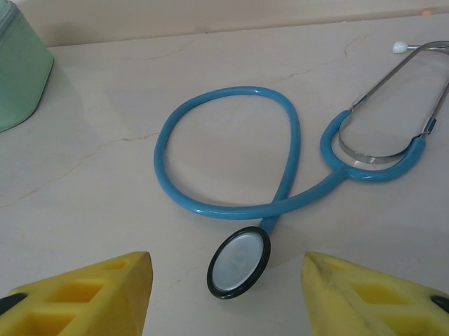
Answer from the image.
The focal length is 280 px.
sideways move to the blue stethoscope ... 0.8 cm right
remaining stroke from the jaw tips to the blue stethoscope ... 5.3 cm
